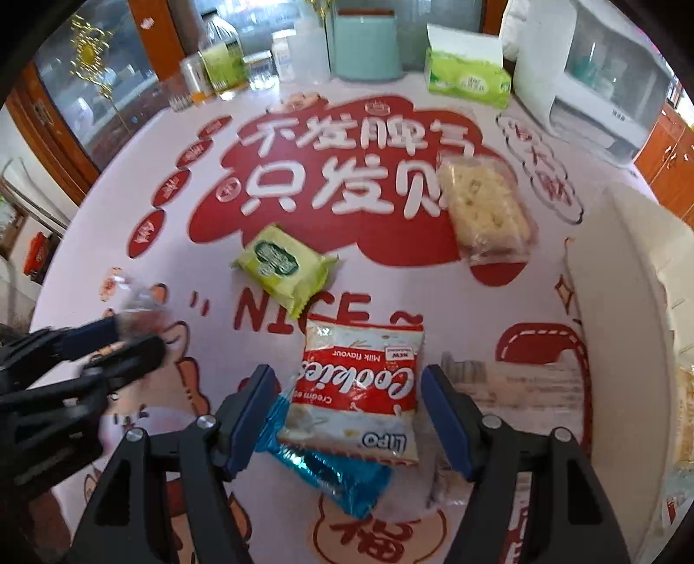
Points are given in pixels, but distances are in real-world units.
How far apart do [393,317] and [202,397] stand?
0.451 ft

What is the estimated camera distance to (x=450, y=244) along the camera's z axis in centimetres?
18.4

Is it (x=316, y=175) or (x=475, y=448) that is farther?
(x=316, y=175)

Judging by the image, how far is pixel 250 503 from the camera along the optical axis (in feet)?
0.393

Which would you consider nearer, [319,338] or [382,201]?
[319,338]

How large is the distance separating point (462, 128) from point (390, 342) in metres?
0.283

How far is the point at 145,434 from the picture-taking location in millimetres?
61

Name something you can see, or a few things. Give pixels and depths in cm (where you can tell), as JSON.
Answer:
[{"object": "clear-wrapped biscuit packet", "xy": [498, 385]}, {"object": "blue foil packet", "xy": [338, 473], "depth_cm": 11.1}, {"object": "bin", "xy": [607, 282]}, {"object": "green packet", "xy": [282, 264], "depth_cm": 16.4}]

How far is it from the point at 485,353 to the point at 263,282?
5.82 inches

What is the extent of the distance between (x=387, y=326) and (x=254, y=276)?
91mm

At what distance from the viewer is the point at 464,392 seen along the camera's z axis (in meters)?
0.107

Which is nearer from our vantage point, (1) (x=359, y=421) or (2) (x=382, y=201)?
(1) (x=359, y=421)

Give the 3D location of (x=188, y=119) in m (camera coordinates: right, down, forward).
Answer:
(-0.288, -0.323, 0.331)

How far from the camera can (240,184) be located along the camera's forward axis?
22.7cm

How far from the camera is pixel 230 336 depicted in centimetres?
16.5

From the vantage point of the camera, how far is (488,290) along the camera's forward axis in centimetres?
16.7

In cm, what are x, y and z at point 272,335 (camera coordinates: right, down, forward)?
(-4.9, 2.3, 16.4)

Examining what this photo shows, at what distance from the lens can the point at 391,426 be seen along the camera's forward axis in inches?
4.26
